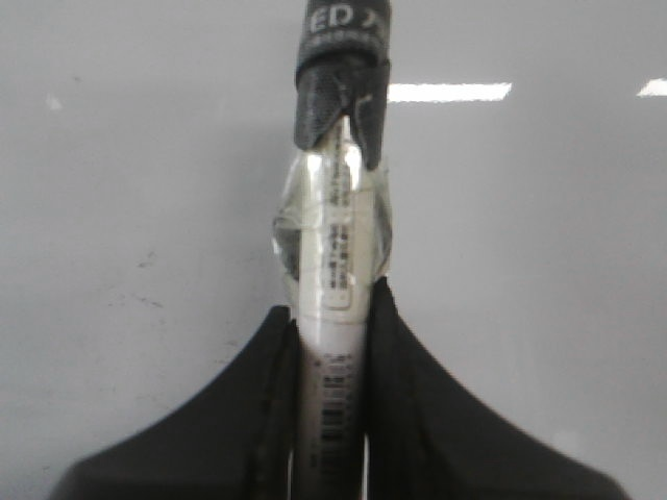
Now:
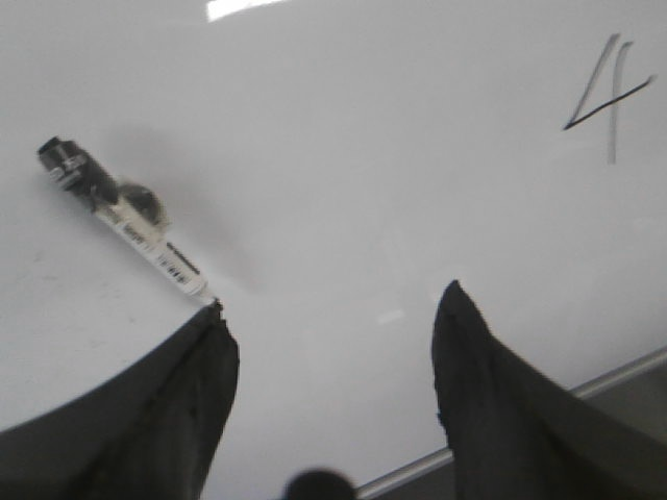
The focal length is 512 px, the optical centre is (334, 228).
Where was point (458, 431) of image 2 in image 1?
on the gripper
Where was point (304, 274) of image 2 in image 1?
hidden
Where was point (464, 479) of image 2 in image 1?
on the gripper
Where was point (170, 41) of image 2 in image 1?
out of view
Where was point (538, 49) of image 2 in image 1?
out of view
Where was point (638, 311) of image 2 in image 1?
out of view
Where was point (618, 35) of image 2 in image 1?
out of view
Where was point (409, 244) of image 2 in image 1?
out of view
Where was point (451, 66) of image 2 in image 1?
out of view
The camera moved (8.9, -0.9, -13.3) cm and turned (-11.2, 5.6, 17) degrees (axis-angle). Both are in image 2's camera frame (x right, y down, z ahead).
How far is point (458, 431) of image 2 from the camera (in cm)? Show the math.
In image 1: it moves with the camera, so can't triangulate
Depth by eye ≈ 9.9 cm
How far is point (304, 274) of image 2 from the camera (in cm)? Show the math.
In image 1: hidden, so can't triangulate
Depth by eye ≈ 34.3 cm
